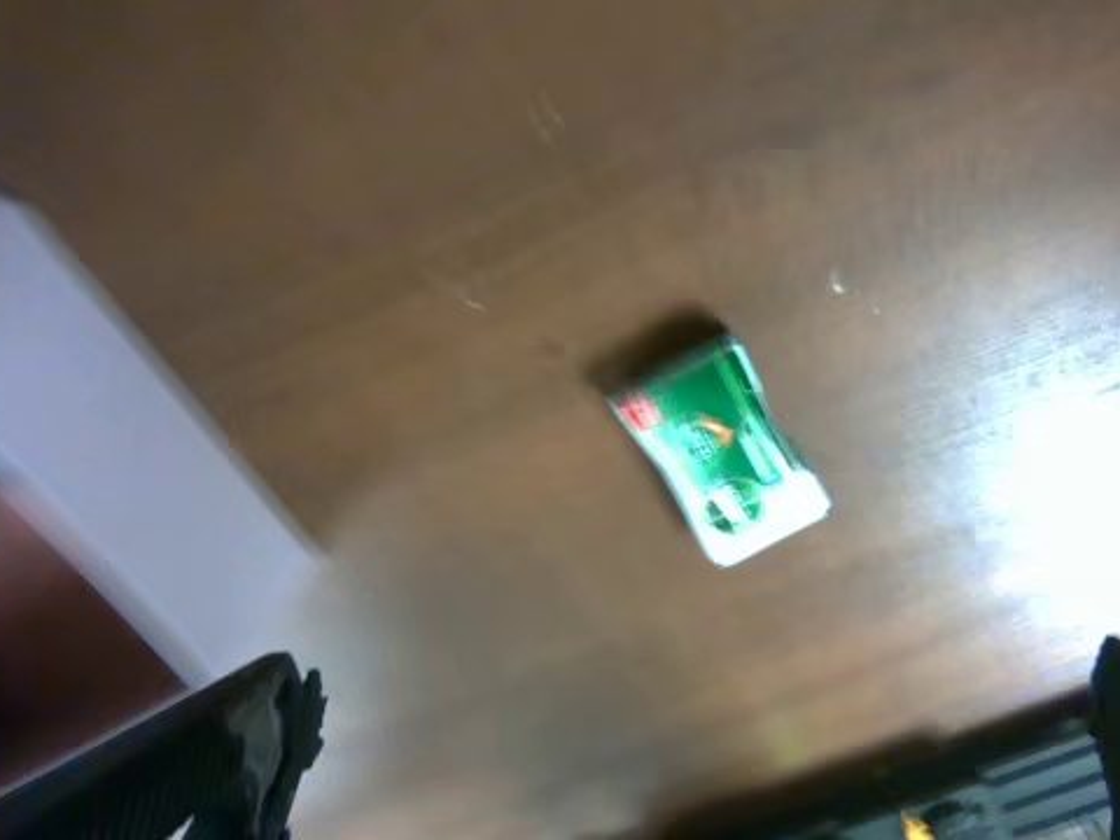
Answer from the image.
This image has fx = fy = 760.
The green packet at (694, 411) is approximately 5 centimeters in width.
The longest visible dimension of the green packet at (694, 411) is 9 centimeters.
